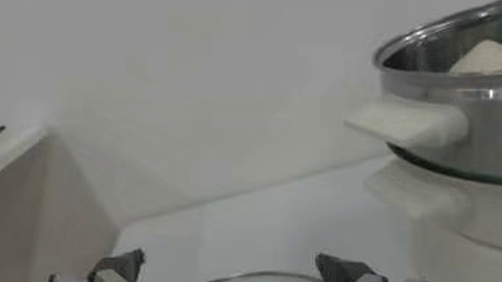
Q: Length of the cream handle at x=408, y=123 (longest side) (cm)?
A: 8.3 cm
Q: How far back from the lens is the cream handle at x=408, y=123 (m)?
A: 0.307 m
